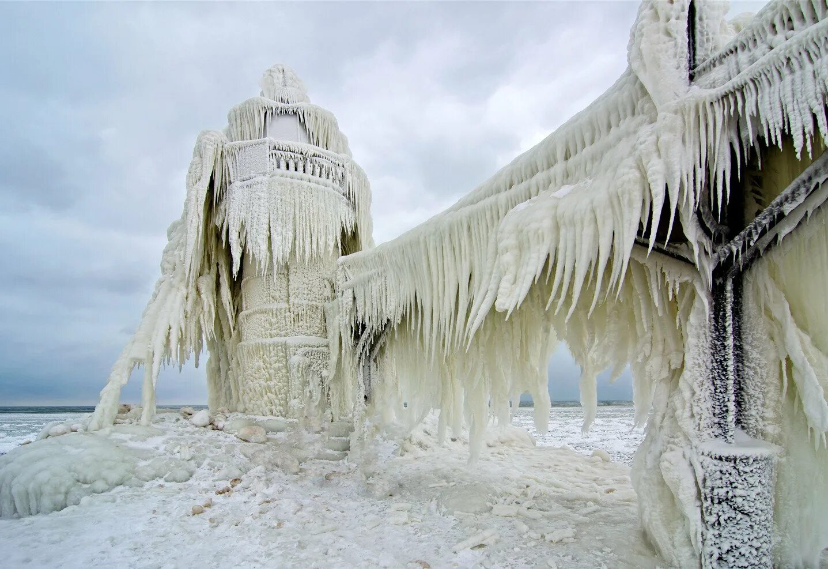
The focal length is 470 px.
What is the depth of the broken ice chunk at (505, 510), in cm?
399.4
